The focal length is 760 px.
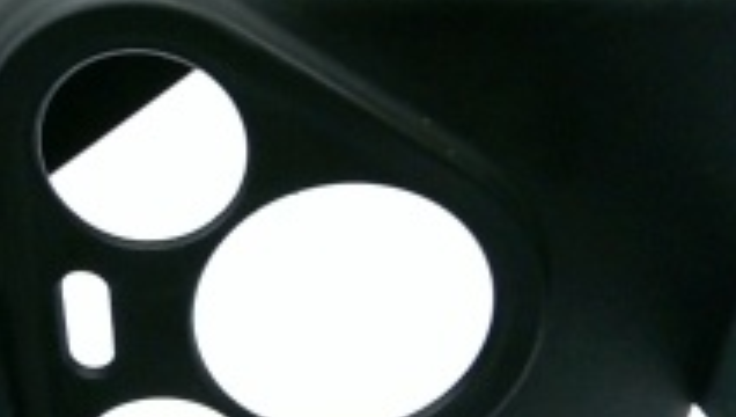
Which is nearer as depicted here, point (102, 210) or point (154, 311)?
point (154, 311)

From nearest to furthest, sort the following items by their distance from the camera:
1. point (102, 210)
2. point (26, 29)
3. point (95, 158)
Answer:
1. point (26, 29)
2. point (102, 210)
3. point (95, 158)

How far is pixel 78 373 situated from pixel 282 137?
35 mm

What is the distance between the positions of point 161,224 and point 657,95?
12.67 inches

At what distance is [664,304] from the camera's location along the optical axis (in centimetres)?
8.4

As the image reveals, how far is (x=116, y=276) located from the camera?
7.5 centimetres

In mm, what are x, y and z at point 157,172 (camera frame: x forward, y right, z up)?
(407, -117, 20)

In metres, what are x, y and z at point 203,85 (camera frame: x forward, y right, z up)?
(0.470, -0.106, 0.079)

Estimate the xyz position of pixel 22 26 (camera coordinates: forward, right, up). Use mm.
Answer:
(64, -31, 16)

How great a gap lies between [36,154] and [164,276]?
18mm

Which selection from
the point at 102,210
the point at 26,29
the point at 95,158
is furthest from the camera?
the point at 95,158

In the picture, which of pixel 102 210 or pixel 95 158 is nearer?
pixel 102 210

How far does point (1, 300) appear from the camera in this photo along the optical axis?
75 mm

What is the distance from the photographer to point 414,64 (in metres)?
0.070

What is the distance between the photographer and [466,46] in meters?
0.070

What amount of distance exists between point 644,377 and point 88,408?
0.061 metres

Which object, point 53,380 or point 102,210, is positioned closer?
point 53,380

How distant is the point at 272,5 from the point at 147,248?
0.027 metres

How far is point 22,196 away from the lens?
70 mm

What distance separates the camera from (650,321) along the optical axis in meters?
0.084

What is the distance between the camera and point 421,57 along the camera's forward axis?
0.070 m

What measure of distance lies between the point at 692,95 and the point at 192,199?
32.7 centimetres

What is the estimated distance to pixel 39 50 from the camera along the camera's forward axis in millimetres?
65
